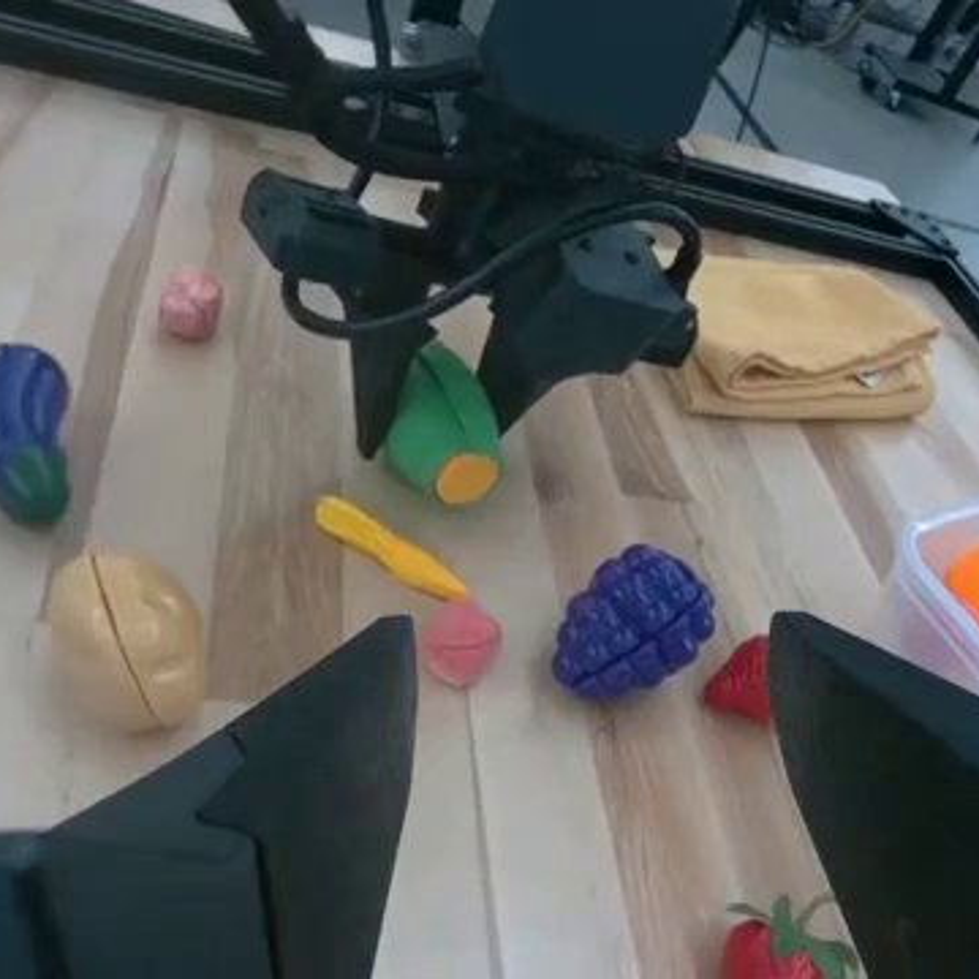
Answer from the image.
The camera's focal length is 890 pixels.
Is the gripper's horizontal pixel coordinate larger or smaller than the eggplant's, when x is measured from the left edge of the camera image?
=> larger
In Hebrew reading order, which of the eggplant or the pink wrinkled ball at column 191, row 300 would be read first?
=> the pink wrinkled ball
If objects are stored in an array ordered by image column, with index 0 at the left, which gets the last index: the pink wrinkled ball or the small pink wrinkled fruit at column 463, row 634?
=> the small pink wrinkled fruit
